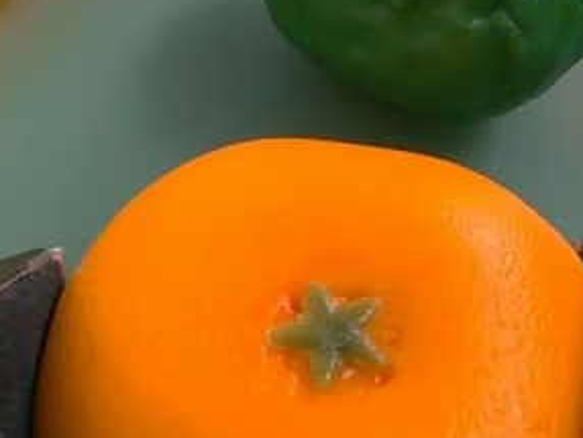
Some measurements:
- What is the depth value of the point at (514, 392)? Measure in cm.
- 7.9 centimetres
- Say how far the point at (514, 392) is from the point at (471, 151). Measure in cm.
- 9.9 centimetres
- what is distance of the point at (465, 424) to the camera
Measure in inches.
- 3.0 inches
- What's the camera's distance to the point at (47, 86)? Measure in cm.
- 17.9 centimetres
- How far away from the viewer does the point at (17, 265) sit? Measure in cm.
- 8.9 centimetres
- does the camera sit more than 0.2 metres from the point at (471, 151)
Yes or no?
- no
